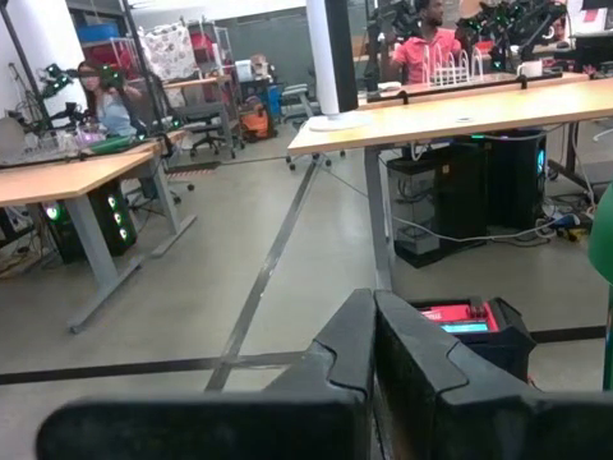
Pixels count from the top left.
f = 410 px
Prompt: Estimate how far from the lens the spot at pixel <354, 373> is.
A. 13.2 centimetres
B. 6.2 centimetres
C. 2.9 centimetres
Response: B

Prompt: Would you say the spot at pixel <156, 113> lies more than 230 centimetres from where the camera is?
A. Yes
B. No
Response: A

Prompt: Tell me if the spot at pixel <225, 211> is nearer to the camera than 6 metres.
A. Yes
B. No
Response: A

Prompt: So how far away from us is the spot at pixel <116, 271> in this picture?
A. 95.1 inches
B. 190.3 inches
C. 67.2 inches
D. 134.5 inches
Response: A

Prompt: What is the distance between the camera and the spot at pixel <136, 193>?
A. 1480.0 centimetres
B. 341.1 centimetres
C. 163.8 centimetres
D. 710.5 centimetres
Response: B

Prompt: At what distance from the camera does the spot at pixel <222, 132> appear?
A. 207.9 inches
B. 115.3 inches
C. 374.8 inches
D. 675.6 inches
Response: A

